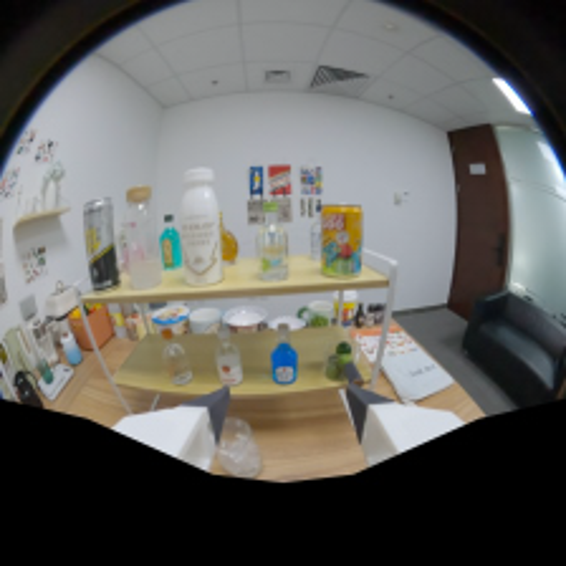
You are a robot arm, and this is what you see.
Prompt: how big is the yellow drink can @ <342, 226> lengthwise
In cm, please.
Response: 8.8

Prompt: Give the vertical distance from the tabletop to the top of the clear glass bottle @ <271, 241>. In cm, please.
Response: 41.8

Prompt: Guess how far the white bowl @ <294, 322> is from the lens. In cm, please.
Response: 78.6

